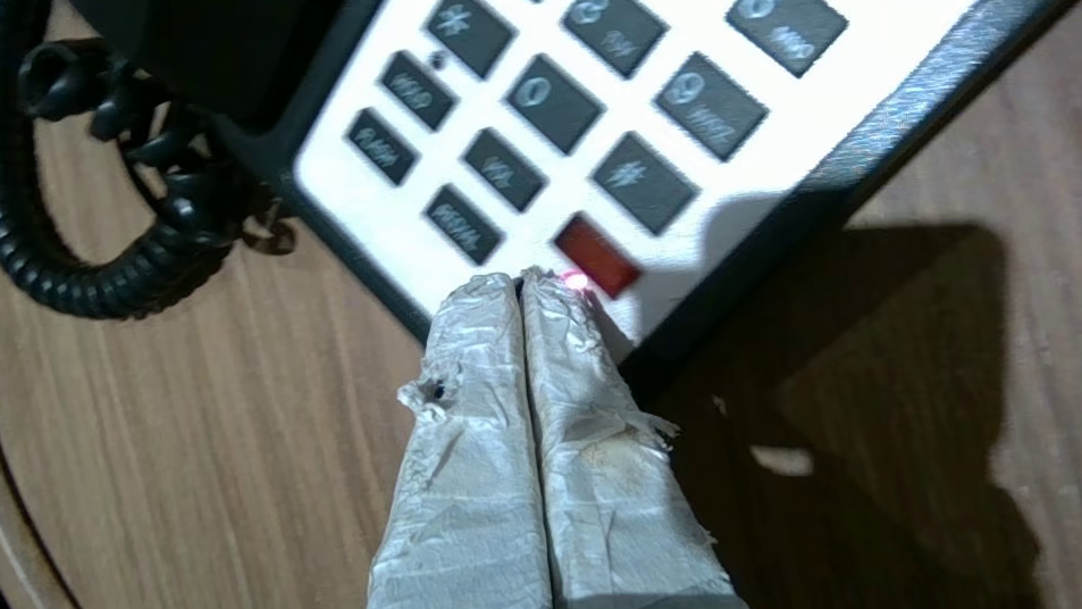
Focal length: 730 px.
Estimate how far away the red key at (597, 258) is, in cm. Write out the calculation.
Real size ≈ 1.5 cm
Opposite edges: (564, 228), (627, 286)
Size in the image = sqrt((627 - 564)^2 + (286 - 228)^2) = 86 px
Depth = focal length * real size / size in the image = 730 * 1.5 / 86 = 12.7 cm
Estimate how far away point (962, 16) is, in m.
0.099
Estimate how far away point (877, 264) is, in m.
0.135
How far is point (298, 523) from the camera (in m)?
0.190
